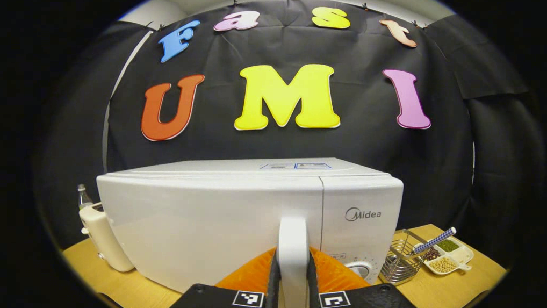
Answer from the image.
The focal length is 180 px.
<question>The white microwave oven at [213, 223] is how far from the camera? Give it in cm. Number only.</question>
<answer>13.9</answer>
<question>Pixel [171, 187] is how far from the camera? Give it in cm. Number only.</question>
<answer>14.6</answer>
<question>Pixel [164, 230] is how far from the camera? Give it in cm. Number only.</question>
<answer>14.6</answer>
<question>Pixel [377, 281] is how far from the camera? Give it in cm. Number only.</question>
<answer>19.2</answer>
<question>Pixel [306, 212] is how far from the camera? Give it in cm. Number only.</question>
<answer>13.1</answer>
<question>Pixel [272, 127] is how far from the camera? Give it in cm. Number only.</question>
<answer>55.9</answer>
